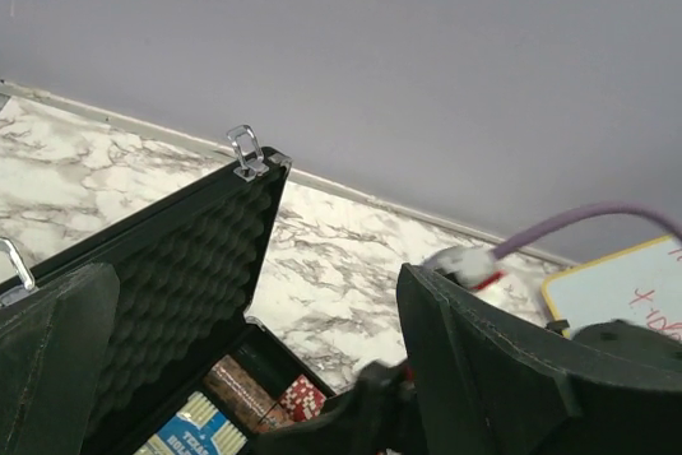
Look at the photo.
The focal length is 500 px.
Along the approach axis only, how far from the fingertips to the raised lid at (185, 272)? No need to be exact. About 14cm, forward only.
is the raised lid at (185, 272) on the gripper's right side No
